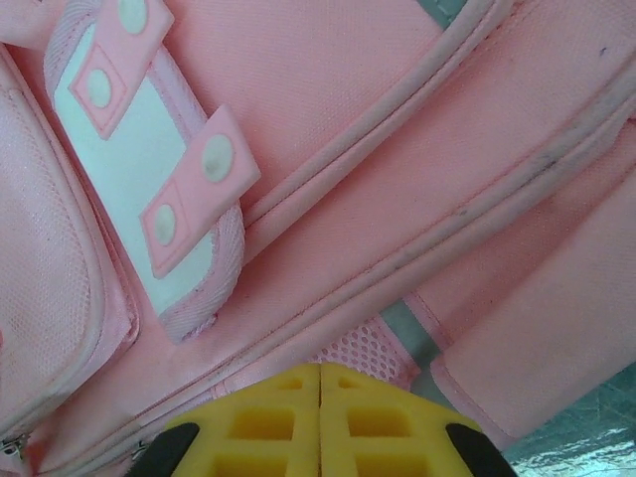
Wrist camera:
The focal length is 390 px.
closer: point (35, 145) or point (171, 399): Point (171, 399).
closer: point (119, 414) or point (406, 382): Point (406, 382).
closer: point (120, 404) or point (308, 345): Point (308, 345).
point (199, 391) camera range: 13.6 centimeters.
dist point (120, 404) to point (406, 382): 11.5 centimeters.
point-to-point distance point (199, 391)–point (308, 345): 4.8 centimeters.
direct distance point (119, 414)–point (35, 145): 11.7 centimeters.
